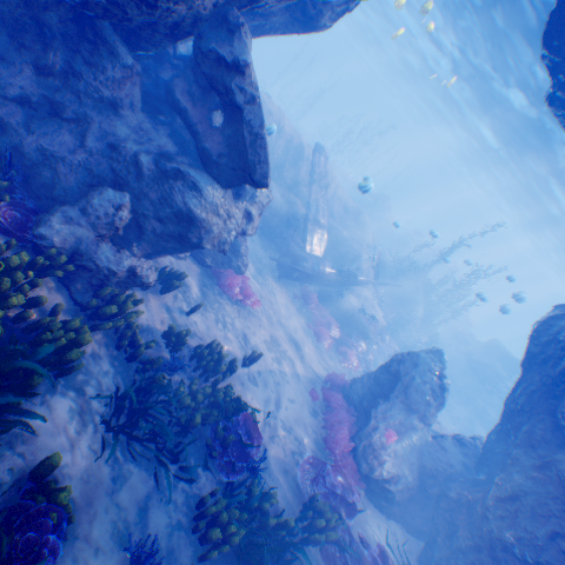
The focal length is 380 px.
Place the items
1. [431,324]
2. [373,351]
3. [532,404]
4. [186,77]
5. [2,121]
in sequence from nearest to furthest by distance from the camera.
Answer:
[2,121] < [186,77] < [532,404] < [373,351] < [431,324]

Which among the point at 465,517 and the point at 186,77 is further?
the point at 465,517

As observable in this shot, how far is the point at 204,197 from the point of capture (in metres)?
7.84

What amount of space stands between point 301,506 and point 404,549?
14.0ft

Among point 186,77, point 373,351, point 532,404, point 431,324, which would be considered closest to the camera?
point 186,77

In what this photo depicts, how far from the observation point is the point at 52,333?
5395 mm

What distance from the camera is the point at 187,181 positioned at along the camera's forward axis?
757cm

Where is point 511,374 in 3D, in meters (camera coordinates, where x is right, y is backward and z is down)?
(17.27, -30.16, 7.06)

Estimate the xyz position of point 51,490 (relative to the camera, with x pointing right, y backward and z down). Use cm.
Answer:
(-286, -441, 256)

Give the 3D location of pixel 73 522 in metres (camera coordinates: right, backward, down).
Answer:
(-2.68, -4.60, 3.06)

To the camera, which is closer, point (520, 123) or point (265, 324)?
point (265, 324)

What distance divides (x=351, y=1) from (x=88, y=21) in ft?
21.3

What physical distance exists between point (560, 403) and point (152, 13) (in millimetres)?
11842

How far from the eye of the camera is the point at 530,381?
36.7 ft

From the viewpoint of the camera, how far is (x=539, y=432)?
994cm

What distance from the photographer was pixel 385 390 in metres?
12.7

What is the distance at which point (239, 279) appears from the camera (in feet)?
38.7

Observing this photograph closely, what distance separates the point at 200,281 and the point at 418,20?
25770 mm

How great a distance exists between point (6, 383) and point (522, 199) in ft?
144

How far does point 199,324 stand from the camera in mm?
9980

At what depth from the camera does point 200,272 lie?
11358 millimetres

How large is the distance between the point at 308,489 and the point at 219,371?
3.56m
